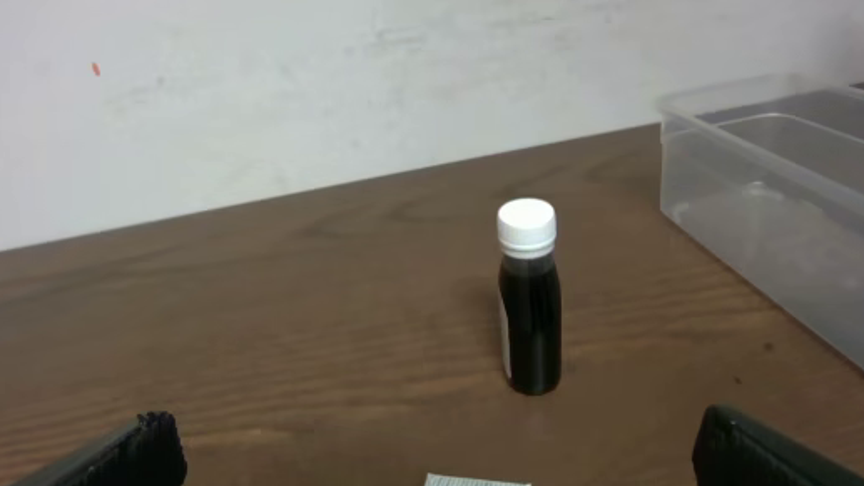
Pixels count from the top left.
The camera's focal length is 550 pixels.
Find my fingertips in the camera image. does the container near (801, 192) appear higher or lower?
The container near (801, 192) is higher in the camera image.

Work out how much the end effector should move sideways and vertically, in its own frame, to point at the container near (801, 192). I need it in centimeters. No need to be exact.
The sideways and vertical offset from the gripper's axis to the container near (801, 192) is 22 centimeters right and 4 centimeters down.

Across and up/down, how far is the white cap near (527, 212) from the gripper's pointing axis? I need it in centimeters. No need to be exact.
The in-plane displacement from the gripper axis to the white cap near (527, 212) amounts to 5 centimeters right and 4 centimeters down.

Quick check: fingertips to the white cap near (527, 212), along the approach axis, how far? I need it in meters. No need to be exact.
Projected onto the approach axis, the distance from the fingertips to the white cap near (527, 212) comes to 0.19 meters.

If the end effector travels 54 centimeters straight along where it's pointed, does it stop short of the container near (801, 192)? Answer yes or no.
no

